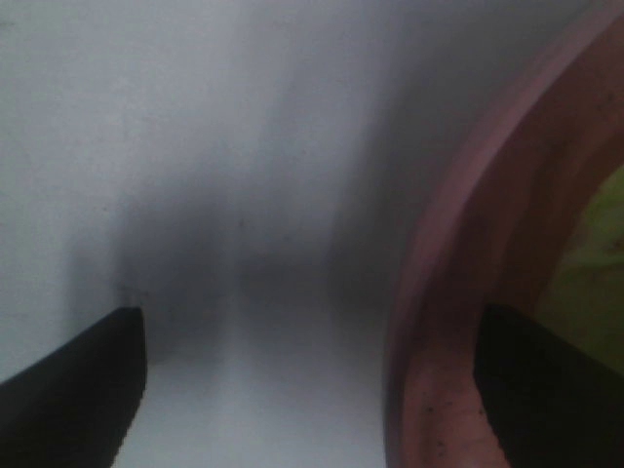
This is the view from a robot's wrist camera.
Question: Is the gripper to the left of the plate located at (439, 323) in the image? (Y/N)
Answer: Y

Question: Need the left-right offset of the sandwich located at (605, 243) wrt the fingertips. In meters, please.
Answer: Around 0.066m right.

